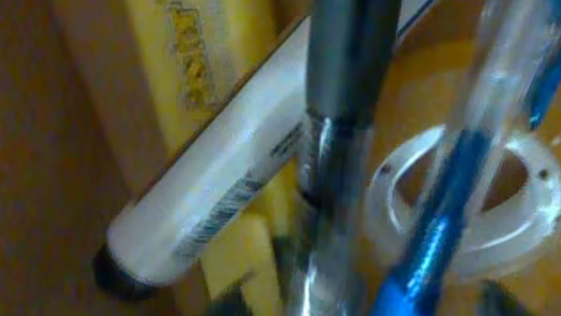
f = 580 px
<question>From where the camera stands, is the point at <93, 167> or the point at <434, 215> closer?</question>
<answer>That's the point at <434, 215>.</answer>
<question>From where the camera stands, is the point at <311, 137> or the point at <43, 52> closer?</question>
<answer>That's the point at <311, 137>.</answer>
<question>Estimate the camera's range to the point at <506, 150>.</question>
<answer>The point at <506, 150> sits about 99 mm away.</answer>
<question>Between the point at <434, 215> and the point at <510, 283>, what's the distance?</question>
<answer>Around 34 mm, point to point.</answer>
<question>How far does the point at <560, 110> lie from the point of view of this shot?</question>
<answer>It's 99 mm away.</answer>
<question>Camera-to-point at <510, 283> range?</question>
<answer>It's about 117 mm away.</answer>
